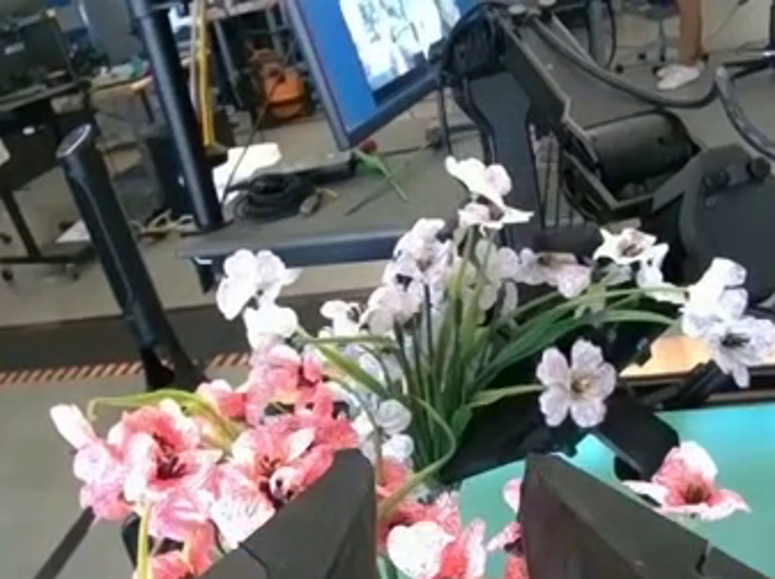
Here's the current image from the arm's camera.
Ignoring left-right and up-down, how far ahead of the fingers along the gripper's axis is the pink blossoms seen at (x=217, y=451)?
~10.0 cm
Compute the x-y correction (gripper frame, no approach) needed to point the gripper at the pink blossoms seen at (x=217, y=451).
Left 6.0 cm and down 4.7 cm
